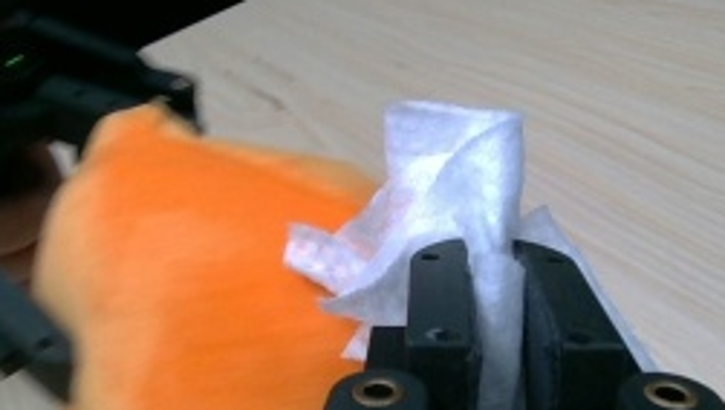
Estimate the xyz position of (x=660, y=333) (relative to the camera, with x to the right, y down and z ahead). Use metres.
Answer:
(0.112, 0.048, 0.223)

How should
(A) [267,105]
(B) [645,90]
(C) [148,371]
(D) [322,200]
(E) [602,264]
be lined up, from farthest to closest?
(A) [267,105] > (B) [645,90] > (E) [602,264] > (D) [322,200] > (C) [148,371]

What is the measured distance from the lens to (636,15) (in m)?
0.410

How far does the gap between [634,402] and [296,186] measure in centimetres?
9.3

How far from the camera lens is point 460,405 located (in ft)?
0.235

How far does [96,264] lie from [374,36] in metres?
0.388

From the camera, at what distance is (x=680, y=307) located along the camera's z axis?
0.754ft

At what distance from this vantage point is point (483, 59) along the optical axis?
16.20 inches

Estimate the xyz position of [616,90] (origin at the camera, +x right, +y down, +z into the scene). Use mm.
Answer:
(145, -65, 350)

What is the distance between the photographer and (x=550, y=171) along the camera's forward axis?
0.310m

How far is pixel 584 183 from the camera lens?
29.7 cm

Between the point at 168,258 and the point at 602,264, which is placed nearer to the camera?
the point at 168,258

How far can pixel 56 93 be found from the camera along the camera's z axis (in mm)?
202

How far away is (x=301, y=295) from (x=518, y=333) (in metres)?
0.043

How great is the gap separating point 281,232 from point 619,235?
19.1cm

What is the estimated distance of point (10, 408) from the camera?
0.275 m

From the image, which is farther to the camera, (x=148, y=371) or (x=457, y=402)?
(x=148, y=371)

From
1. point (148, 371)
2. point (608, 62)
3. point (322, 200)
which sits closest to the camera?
point (148, 371)

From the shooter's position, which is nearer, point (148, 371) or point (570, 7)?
point (148, 371)

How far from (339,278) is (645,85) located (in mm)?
295

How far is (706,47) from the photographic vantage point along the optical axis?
36.4 cm

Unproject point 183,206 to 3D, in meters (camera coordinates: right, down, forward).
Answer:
(-0.034, 0.000, 0.125)

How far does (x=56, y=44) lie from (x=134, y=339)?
0.454ft
